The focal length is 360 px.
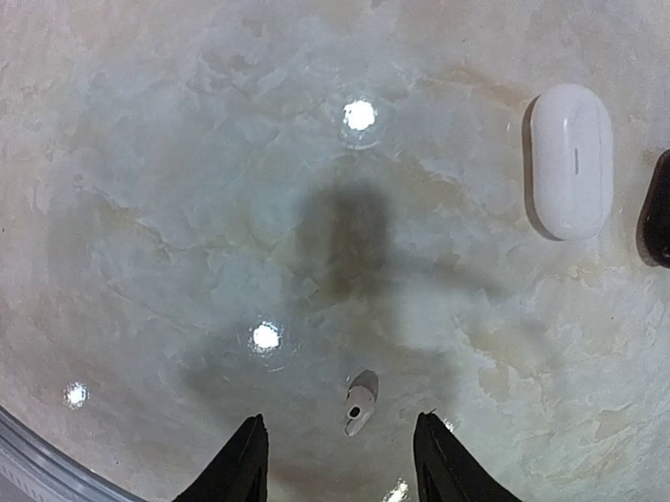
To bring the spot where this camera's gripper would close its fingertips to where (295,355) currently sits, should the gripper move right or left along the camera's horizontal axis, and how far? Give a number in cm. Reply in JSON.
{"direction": "left", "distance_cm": 2.0}

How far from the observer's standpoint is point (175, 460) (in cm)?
18.2

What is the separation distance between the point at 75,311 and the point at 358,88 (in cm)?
18.8

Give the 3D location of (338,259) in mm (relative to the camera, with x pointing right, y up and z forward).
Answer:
(1, -4, 151)

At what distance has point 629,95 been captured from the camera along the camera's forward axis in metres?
0.13

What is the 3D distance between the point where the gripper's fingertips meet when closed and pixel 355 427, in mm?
81

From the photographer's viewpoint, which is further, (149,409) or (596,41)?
(149,409)

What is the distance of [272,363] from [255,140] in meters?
0.10

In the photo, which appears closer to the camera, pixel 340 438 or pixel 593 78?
pixel 593 78

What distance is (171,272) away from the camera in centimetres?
15.5

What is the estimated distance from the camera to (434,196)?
0.14 m

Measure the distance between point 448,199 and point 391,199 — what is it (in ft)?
0.08

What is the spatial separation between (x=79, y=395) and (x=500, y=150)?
0.28 metres

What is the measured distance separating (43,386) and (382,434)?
0.23 meters

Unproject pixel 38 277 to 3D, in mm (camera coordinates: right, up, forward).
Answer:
(-177, -17, 160)

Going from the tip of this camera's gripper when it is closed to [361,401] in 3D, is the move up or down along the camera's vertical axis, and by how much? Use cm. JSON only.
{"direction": "down", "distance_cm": 2.0}

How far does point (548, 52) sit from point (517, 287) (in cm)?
11.1

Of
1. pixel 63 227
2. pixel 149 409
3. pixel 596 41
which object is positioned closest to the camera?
pixel 596 41

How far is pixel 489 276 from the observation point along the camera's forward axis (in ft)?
0.49

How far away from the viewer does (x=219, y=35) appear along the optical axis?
13.2cm

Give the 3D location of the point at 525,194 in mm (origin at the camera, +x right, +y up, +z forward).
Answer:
(83, 24, 142)

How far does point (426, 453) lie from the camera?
0.08 meters

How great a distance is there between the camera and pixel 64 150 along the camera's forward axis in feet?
0.47

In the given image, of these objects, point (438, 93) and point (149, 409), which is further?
point (149, 409)

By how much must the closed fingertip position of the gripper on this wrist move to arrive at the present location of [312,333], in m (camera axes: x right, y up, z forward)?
(-0.012, 0.015, 0.066)

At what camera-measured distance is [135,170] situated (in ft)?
0.48

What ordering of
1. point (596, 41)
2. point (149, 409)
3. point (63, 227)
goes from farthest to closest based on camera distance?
point (149, 409) → point (63, 227) → point (596, 41)
